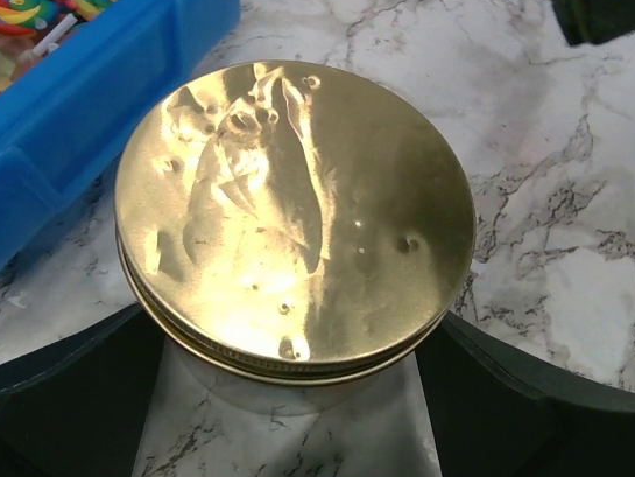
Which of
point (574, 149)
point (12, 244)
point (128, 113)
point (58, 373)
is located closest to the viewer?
point (58, 373)

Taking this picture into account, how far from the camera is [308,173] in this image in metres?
0.102

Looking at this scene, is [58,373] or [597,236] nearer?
[58,373]

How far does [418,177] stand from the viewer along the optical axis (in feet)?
0.346

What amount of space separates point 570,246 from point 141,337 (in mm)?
169

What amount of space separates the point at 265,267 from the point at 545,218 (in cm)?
15.2

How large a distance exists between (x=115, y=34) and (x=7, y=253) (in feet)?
0.234

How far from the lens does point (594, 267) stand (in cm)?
18.7

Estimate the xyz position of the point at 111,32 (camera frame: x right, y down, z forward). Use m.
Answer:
(-0.061, -0.061, 0.135)

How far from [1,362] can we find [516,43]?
277 millimetres

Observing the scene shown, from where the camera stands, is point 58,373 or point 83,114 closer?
point 58,373

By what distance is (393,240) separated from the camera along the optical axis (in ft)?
0.317

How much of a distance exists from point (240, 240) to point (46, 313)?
9.4 cm

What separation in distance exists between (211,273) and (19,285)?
10.0 centimetres

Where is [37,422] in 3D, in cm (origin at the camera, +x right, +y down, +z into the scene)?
(-4.9, 3.2, 7.7)

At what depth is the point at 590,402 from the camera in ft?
0.216

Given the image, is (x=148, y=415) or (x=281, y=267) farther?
(x=148, y=415)

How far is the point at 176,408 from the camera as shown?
13.8 cm

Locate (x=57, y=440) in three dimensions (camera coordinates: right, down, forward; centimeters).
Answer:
(-4.9, 3.8, 8.3)

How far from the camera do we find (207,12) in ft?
0.541

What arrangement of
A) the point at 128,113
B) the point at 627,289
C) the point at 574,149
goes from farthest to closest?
1. the point at 574,149
2. the point at 627,289
3. the point at 128,113

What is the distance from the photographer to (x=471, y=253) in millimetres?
99

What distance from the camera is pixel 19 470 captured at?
72 mm
